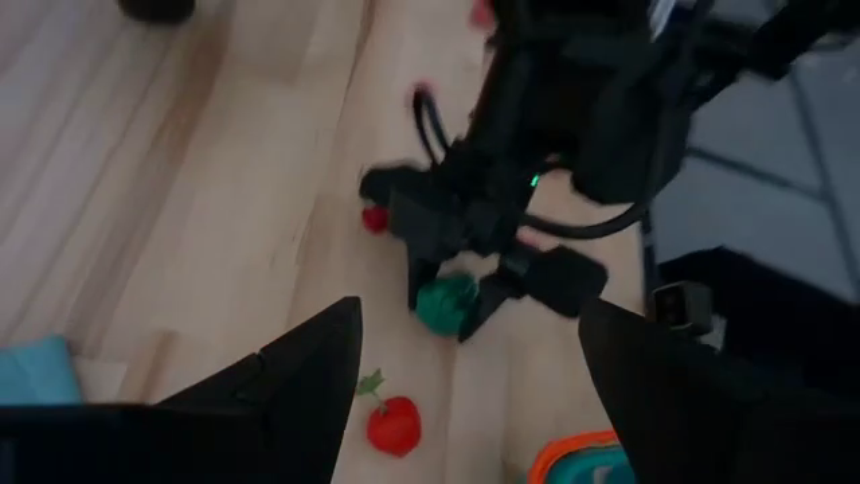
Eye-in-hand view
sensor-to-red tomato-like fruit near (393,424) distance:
30.1 centimeters.
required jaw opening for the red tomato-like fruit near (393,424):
3.8 centimeters.
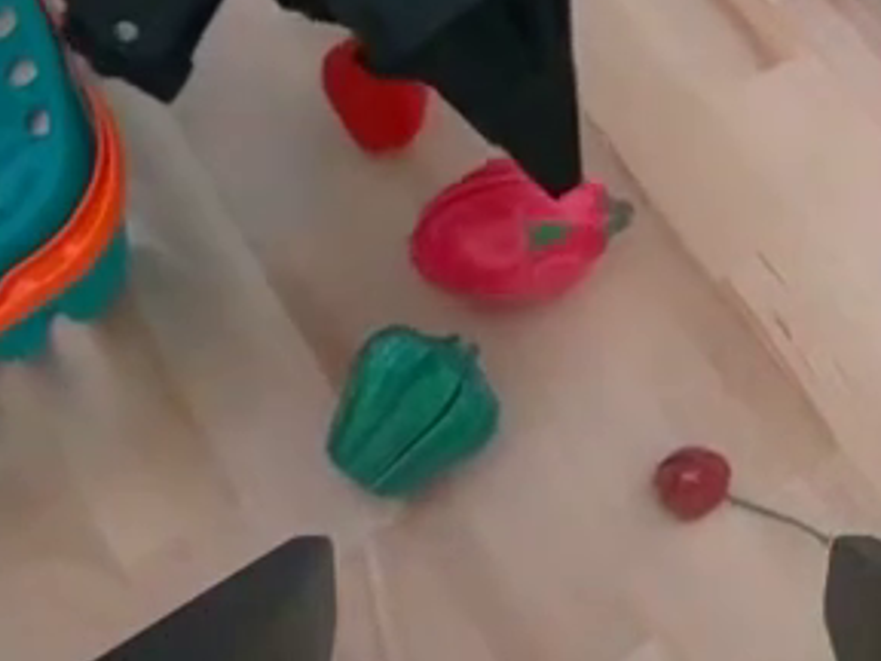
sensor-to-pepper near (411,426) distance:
31.2 centimeters.
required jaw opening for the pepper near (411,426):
4.9 centimeters.
